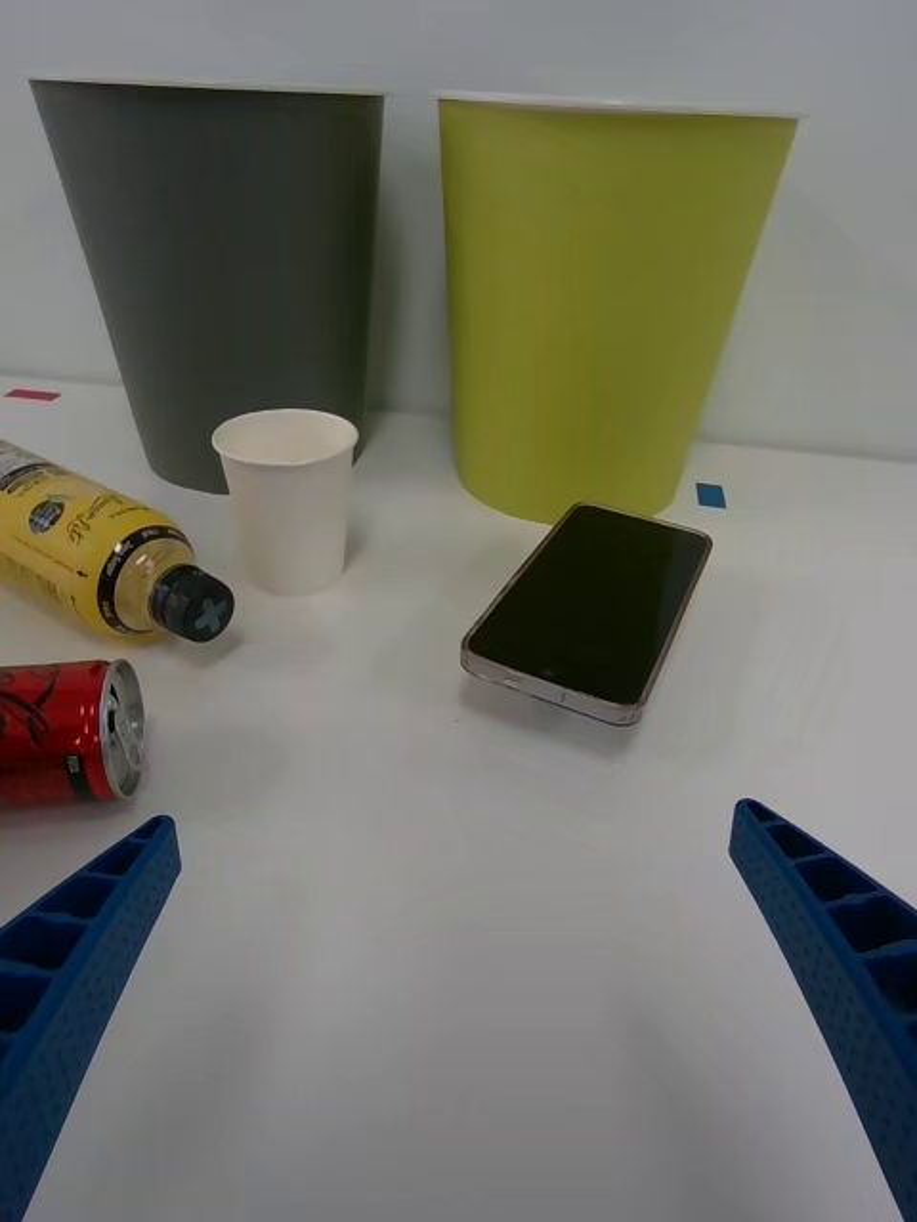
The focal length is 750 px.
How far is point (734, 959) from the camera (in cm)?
24.5
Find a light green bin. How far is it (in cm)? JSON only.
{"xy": [602, 294], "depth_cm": 39.4}
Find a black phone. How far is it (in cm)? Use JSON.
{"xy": [591, 608], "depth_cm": 34.2}
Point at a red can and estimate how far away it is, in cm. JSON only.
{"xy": [62, 730], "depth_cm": 25.4}
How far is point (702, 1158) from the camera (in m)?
0.198
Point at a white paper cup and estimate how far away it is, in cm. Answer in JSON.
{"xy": [287, 497], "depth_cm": 36.3}
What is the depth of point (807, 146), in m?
0.490
